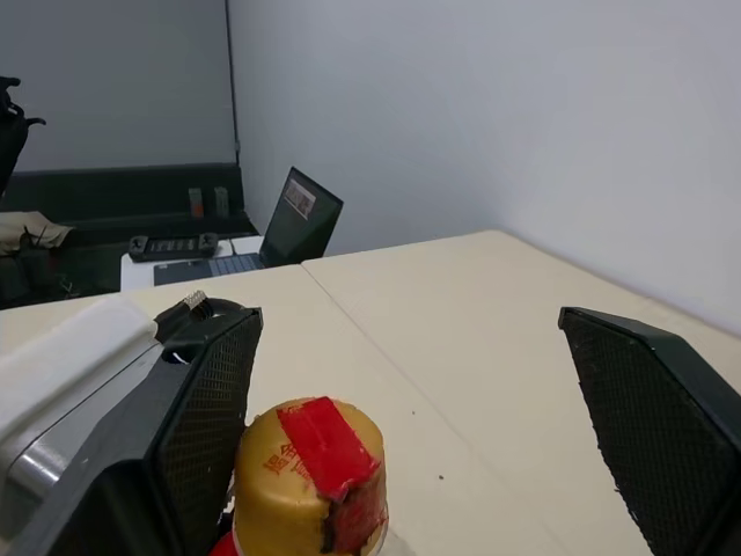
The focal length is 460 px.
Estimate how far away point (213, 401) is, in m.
0.075
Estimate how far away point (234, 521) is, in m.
0.086
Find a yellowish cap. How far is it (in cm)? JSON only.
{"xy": [306, 474], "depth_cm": 7.8}
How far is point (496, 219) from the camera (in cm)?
86.7
